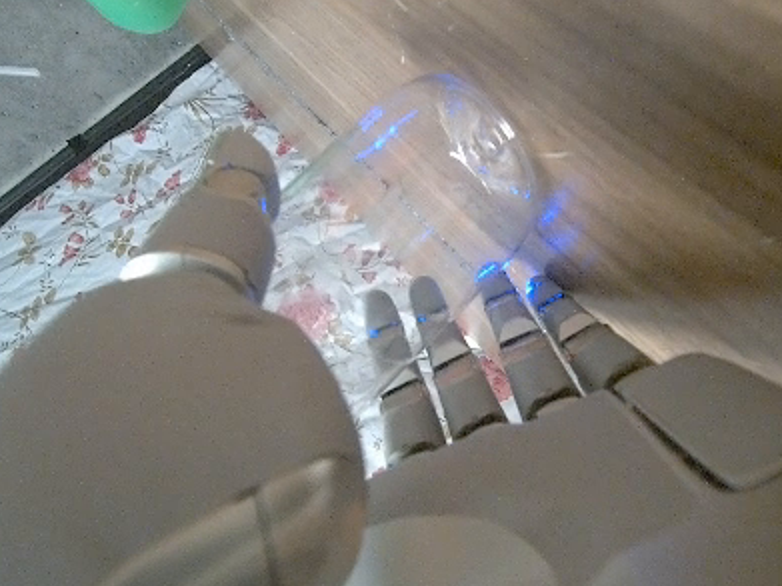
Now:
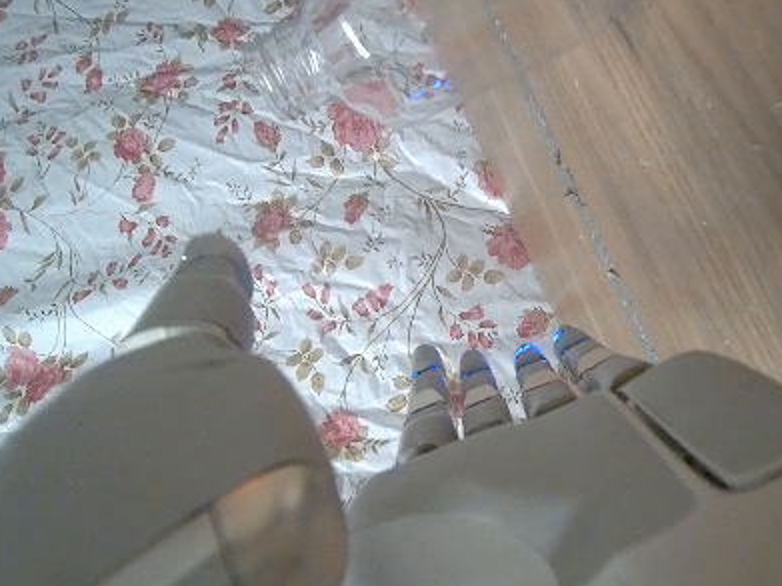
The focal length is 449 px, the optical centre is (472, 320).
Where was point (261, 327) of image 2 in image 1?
hidden
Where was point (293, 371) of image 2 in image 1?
out of view
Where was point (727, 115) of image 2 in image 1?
[704, 327]
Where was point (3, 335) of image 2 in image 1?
out of view
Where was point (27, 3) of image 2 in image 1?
out of view
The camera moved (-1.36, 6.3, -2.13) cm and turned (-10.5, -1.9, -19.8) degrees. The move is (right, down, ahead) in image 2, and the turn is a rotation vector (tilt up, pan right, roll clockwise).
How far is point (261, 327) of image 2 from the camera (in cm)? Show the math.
Same point in image 1: hidden, so can't triangulate
Depth by eye ~ 57.9 cm
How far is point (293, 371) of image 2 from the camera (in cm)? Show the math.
Same point in image 1: out of view, so can't triangulate
Depth by eye ~ 55.8 cm
